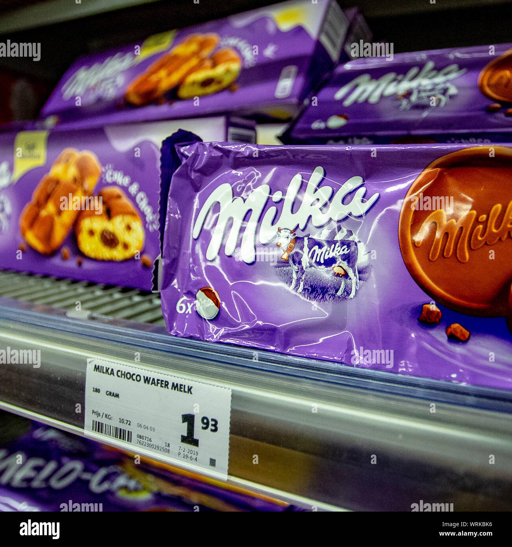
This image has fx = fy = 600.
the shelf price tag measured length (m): 0.067
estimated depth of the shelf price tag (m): 0.264
